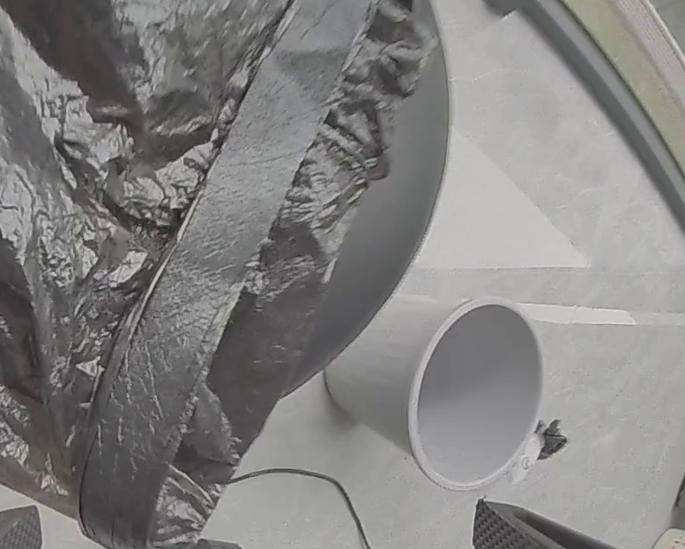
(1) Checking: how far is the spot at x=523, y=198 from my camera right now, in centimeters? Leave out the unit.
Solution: 84.3
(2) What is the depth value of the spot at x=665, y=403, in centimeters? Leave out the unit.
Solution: 121.1
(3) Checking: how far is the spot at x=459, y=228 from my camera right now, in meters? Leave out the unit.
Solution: 0.753
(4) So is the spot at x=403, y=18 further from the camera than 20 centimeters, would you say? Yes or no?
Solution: No.
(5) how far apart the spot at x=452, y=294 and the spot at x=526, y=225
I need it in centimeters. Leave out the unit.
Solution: 22.3
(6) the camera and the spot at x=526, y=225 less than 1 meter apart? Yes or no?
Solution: Yes.
